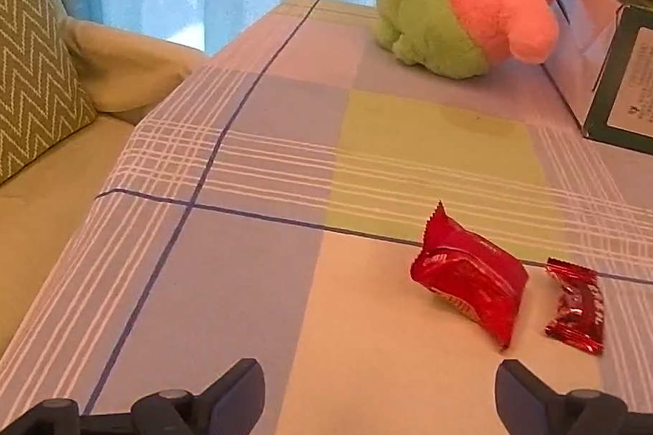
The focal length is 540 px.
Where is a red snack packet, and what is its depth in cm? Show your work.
Position in the image: (457, 263)
Endpoints: (423, 237), (518, 310)
Size in pixels = sqrt((518 - 423)**2 + (310 - 237)**2) = 120 px
Real size ~ 5.7 cm
Distance from the camera = focal length * real size / size in pixels = 540 * 5.7 / 120 = 25.6 cm
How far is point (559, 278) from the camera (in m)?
0.275
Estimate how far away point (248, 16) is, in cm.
91.5
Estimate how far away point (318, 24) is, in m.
0.544
